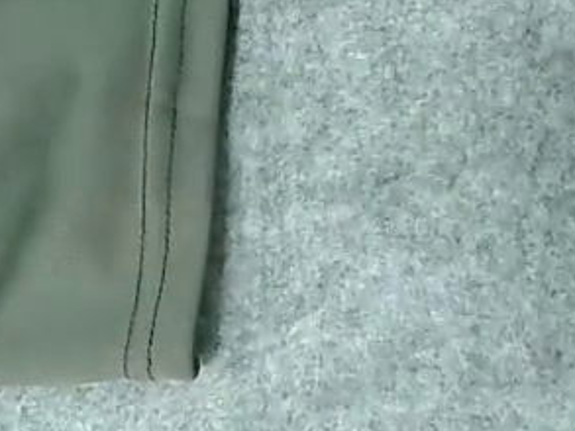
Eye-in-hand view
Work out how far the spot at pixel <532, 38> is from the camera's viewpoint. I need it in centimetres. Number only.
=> 23.1
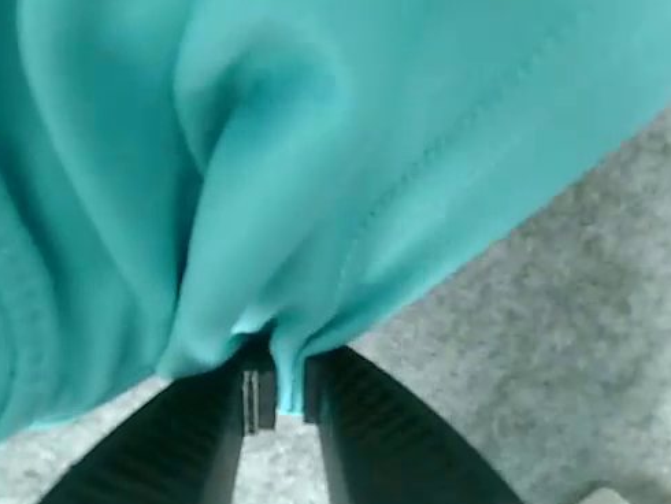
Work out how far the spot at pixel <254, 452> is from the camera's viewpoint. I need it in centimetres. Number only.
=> 13.5
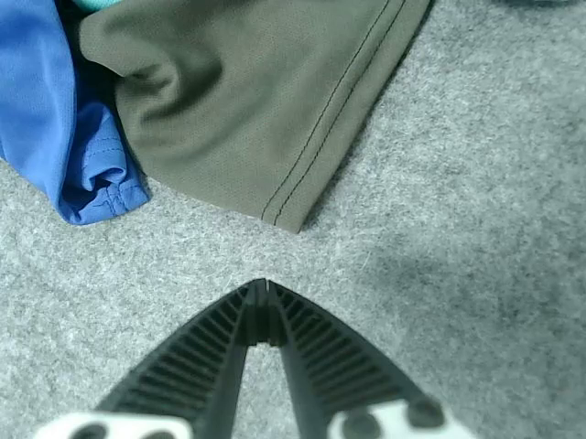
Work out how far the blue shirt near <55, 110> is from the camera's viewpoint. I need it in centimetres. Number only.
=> 20.4
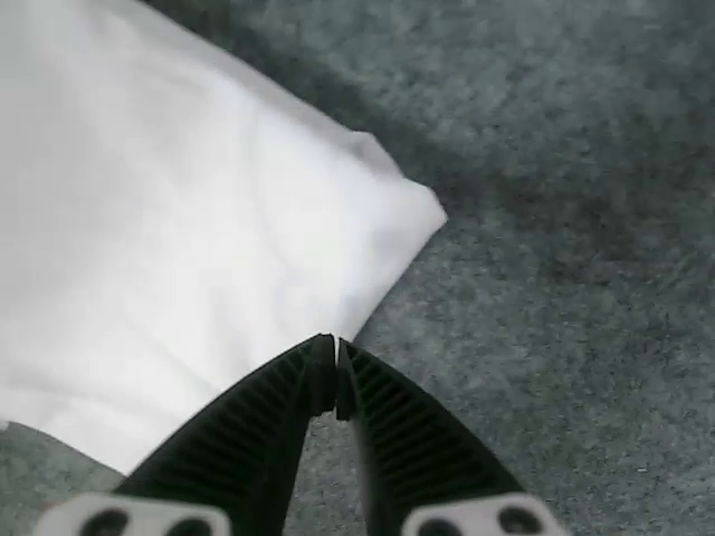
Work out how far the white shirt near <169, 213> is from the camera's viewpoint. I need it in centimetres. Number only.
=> 18.4
